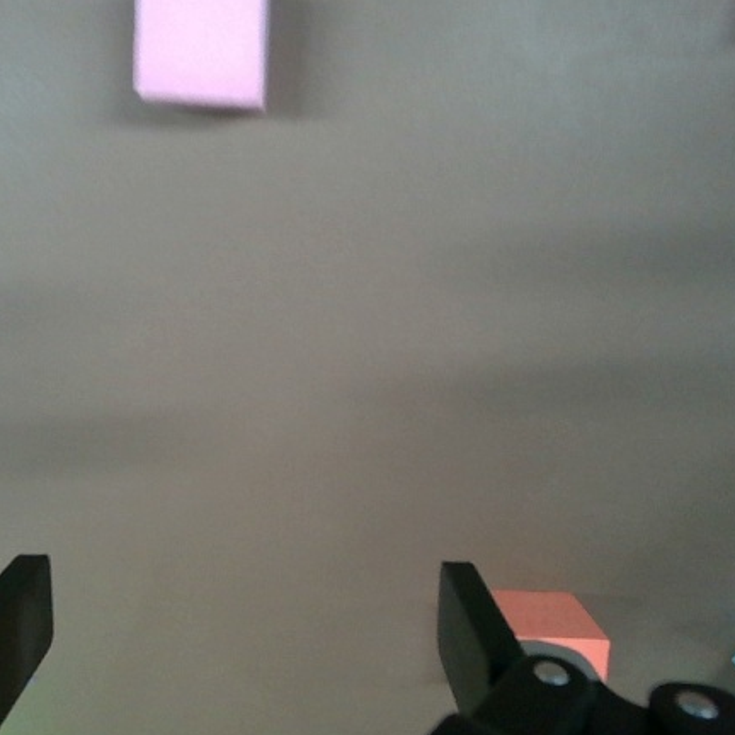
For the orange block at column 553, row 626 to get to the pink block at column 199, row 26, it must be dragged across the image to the left.
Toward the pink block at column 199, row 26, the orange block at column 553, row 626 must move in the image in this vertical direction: up.
